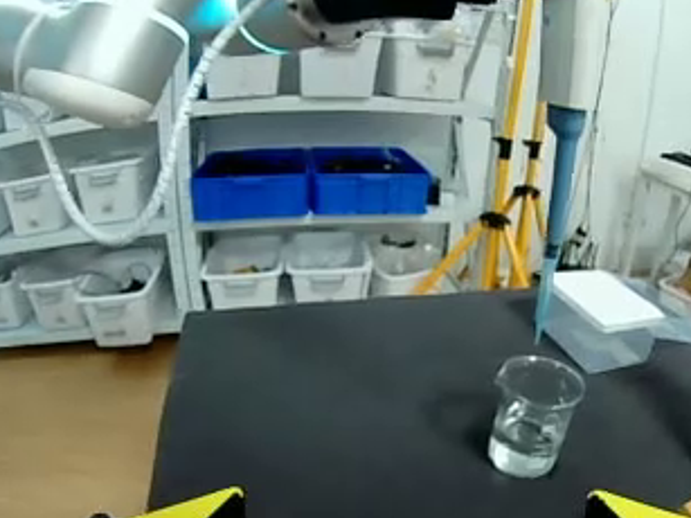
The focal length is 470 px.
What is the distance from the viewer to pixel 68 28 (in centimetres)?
26.4

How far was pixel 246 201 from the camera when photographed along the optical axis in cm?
163.0

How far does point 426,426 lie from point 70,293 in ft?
5.63

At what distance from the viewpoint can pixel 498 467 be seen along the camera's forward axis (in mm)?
341

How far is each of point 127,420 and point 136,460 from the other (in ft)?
0.68

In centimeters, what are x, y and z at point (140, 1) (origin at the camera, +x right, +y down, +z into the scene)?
(-14.8, -18.3, 27.7)

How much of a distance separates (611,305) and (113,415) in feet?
5.18

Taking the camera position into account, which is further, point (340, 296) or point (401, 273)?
point (401, 273)

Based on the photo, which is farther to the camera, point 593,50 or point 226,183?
point 226,183

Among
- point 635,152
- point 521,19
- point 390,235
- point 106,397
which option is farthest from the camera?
point 635,152

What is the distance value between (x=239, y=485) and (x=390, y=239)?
6.201 ft

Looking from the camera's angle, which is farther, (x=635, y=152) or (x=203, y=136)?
(x=635, y=152)

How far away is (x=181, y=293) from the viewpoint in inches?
69.70

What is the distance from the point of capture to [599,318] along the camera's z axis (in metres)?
0.44

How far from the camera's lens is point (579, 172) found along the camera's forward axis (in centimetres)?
237.3

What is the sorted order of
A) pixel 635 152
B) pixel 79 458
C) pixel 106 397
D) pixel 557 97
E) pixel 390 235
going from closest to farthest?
pixel 557 97, pixel 79 458, pixel 106 397, pixel 390 235, pixel 635 152

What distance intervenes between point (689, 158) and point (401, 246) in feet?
5.04

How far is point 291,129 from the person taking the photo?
2138 mm

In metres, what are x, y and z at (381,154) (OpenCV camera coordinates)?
(0.151, -0.471, 2.097)

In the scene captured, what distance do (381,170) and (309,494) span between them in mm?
1732

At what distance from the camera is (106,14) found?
26.8 cm

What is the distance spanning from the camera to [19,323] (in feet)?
5.72

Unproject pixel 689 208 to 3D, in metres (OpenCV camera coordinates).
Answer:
(2.170, -0.411, 2.465)
